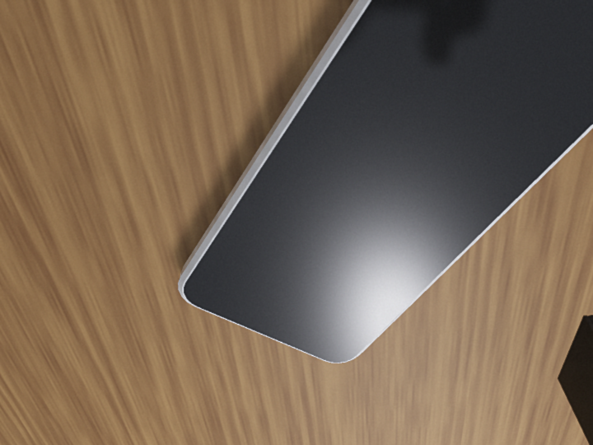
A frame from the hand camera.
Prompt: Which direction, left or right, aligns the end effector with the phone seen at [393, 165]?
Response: right

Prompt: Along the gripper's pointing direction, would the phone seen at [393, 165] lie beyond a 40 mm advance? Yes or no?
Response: Yes.

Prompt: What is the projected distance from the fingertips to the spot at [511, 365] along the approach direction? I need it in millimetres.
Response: 81

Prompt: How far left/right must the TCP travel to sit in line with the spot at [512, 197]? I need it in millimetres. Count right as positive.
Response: 70

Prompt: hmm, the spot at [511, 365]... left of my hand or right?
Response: right

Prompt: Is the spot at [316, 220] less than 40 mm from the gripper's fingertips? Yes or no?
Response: No.

